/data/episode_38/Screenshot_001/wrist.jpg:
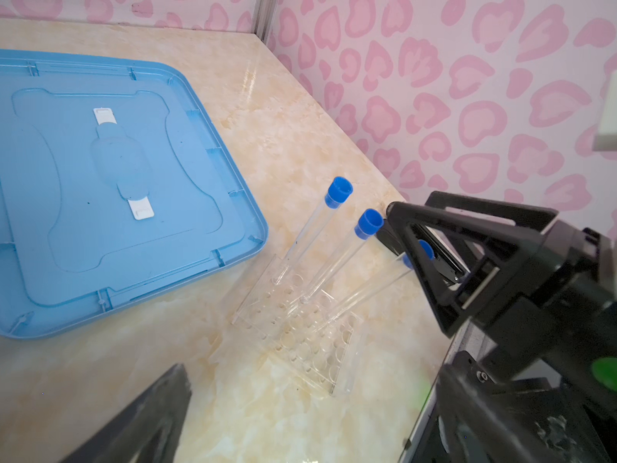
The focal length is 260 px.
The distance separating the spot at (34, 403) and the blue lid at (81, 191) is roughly one hundred seventy-nine millimetres.
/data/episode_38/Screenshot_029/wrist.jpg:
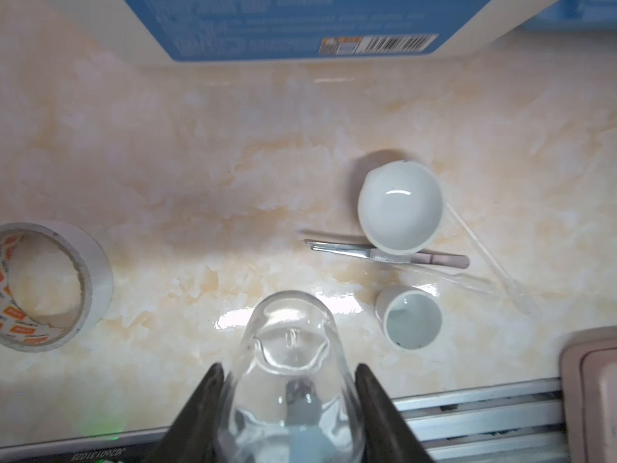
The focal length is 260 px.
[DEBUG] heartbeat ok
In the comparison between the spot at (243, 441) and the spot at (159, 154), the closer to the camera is the spot at (243, 441).
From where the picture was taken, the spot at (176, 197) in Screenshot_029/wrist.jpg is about one hundred ninety-eight millimetres away.
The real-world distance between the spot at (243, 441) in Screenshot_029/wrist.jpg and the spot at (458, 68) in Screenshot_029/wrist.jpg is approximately two hundred sixty-four millimetres.
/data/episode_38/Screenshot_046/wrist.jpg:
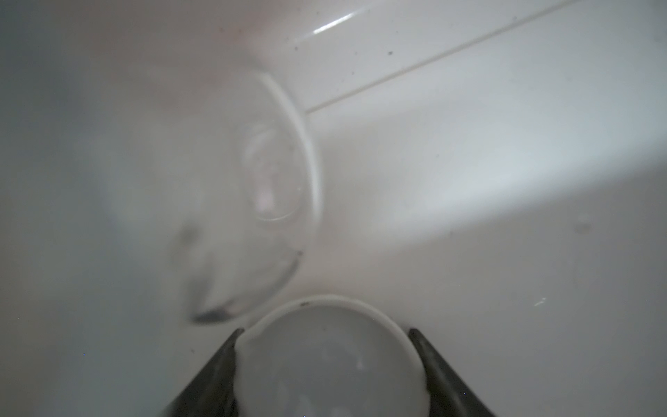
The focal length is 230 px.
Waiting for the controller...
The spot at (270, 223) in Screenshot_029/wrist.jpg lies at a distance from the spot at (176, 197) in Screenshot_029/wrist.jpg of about seventy-seven millimetres.
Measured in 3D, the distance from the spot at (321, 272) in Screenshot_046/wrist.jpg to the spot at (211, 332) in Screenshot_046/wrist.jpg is fifty-six millimetres.
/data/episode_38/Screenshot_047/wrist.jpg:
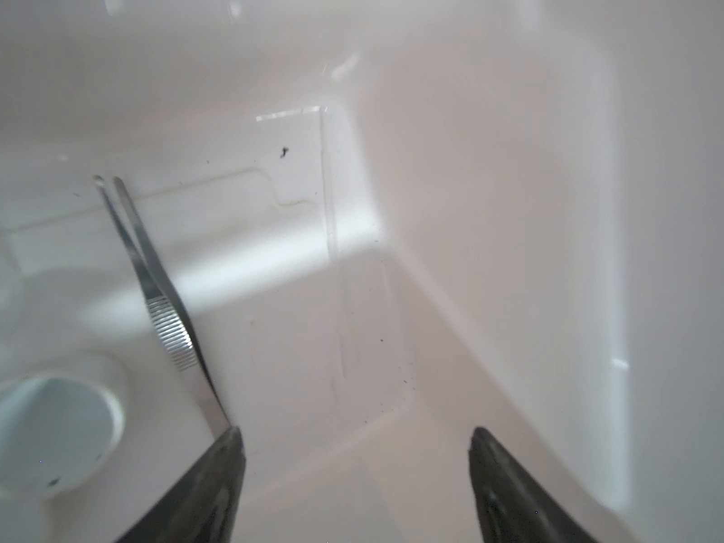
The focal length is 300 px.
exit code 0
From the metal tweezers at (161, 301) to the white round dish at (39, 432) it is fifty-eight millimetres.
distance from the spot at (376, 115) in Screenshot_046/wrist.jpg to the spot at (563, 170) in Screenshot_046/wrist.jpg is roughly sixty-five millimetres
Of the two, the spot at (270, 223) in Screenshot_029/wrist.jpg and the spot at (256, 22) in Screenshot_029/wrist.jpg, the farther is the spot at (270, 223) in Screenshot_029/wrist.jpg.
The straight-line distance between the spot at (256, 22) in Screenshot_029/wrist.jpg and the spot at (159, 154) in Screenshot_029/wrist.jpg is one hundred sixteen millimetres.
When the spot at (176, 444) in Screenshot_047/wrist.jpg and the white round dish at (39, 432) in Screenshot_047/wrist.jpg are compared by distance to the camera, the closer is the white round dish at (39, 432) in Screenshot_047/wrist.jpg.
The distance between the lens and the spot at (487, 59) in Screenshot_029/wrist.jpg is two hundred seventeen millimetres.
